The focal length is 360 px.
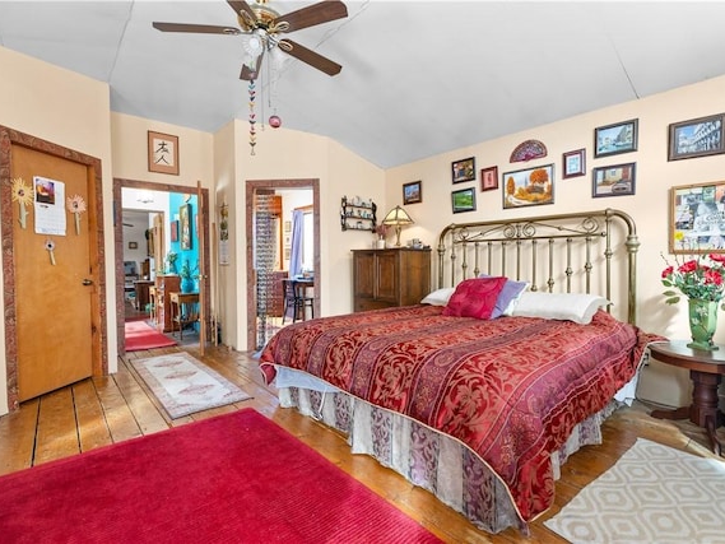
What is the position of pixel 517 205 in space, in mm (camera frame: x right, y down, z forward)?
(1487, -633, 3422)

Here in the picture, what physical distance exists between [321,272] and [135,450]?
2.59 metres

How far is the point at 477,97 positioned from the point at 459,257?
158 cm

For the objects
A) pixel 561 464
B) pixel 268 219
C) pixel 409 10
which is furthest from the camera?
pixel 268 219

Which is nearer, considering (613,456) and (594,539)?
(594,539)

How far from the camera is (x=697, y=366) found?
78.0 inches

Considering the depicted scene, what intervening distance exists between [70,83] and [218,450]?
327 centimetres

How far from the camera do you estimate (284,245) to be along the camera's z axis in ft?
26.2

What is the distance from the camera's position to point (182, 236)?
594 cm

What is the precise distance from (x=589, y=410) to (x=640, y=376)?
4.61 ft

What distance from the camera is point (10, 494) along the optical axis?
167 centimetres

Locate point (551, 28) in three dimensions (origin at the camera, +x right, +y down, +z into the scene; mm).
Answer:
(1232, -1587, 2332)

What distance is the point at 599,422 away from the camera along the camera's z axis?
2123 mm

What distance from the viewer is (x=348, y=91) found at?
343cm

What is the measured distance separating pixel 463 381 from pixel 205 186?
169 inches

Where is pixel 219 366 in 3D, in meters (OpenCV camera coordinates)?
(-1.45, 0.96, 3.72)

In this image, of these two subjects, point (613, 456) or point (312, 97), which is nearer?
point (613, 456)

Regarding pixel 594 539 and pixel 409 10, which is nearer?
pixel 594 539

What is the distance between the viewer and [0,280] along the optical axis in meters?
2.60

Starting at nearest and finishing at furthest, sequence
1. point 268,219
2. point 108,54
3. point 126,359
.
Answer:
point 108,54 → point 126,359 → point 268,219

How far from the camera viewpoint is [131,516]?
1520 mm

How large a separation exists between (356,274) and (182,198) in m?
3.65

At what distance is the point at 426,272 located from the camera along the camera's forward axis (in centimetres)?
406
